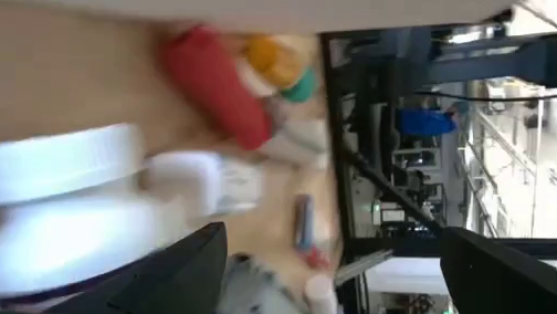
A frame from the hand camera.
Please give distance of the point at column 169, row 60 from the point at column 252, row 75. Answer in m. 0.112
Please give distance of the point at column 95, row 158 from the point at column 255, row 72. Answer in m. 0.265
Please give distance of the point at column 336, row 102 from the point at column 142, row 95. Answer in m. 0.500
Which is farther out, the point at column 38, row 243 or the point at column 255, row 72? point at column 255, row 72
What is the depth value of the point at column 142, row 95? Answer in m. 0.253
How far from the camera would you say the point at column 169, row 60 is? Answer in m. 0.244
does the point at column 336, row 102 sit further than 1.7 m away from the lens nope
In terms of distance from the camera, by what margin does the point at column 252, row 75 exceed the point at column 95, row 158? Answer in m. 0.205
